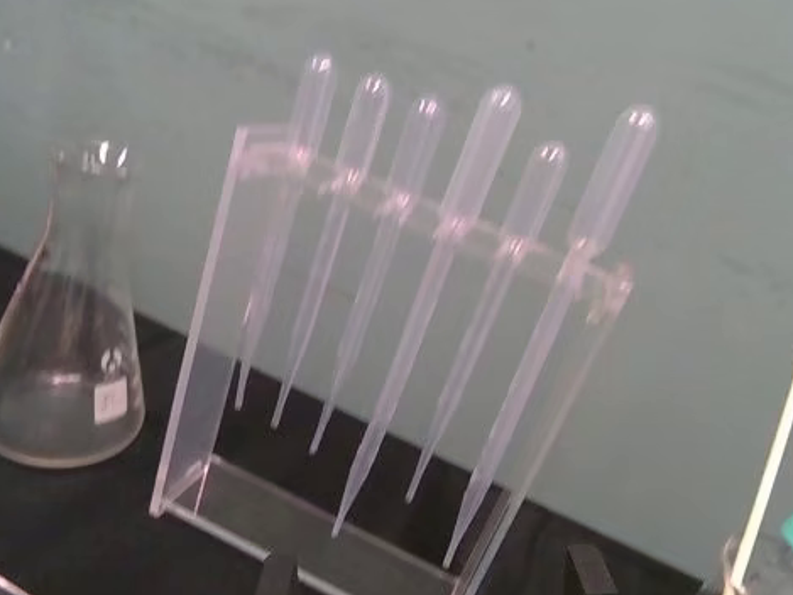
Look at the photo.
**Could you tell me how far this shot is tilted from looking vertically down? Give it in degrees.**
69

